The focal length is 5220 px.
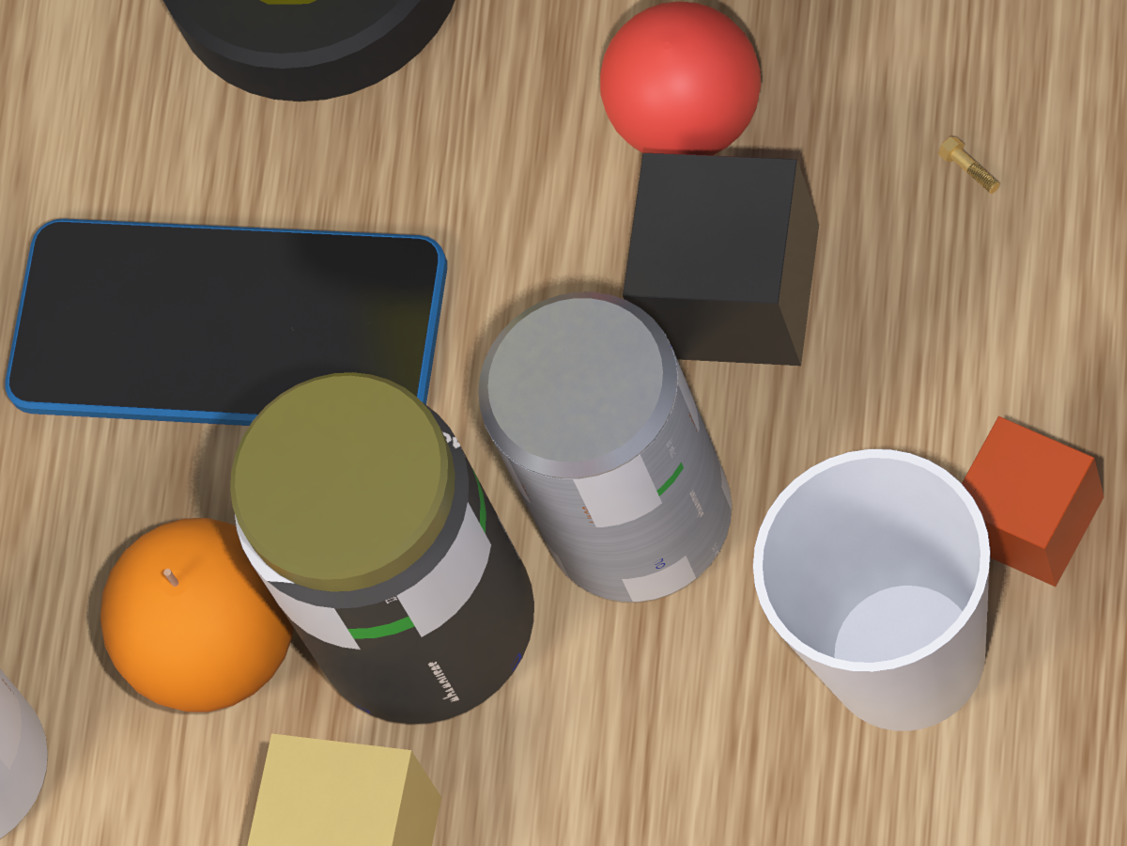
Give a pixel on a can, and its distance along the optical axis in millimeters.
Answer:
(606, 446), 1688 millimeters

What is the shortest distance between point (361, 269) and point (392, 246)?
1.4 cm

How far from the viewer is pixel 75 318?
6.139 ft

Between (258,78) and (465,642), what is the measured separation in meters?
0.253

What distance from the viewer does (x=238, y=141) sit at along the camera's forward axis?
1.896m

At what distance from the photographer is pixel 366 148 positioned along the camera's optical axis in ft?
6.186

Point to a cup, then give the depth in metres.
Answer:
[880,584], 1.774 metres

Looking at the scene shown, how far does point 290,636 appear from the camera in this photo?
1789 mm

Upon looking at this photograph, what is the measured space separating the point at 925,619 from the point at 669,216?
164 mm

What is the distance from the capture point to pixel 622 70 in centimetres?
182.1

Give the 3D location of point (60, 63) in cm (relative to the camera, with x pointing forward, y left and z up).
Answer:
(192.3, 18.5, 13.2)

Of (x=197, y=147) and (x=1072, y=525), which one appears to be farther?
(x=197, y=147)

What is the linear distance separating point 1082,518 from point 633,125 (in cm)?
21.2

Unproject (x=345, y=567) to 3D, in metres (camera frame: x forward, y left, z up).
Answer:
(1.671, 0.070, -0.046)

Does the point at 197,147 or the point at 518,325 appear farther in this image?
the point at 197,147

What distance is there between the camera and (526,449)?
1692 mm

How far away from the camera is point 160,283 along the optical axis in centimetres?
187.0

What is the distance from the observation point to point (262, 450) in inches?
66.61
